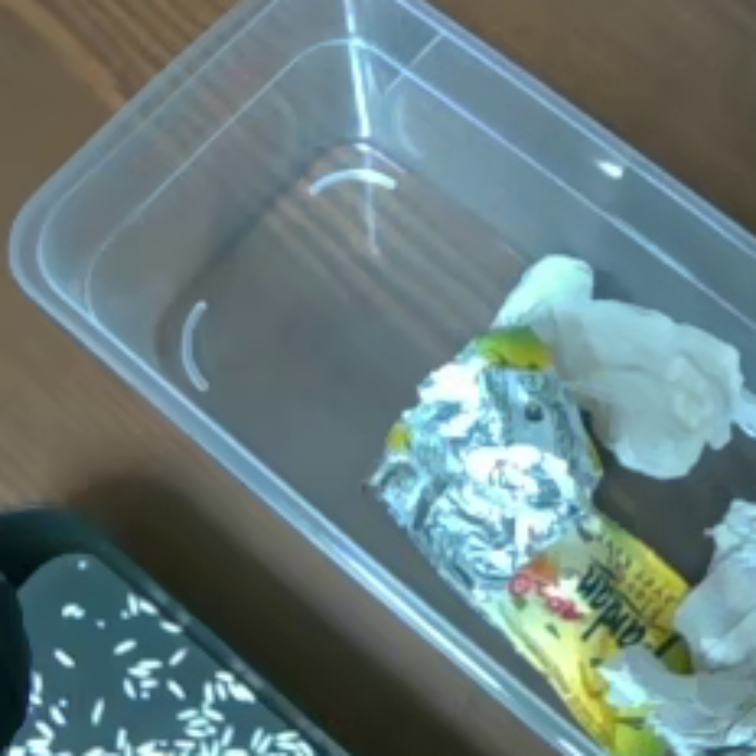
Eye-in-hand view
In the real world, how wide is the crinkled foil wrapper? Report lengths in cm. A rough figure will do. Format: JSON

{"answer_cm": 7}

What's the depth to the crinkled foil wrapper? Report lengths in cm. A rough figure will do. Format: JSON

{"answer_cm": 32}

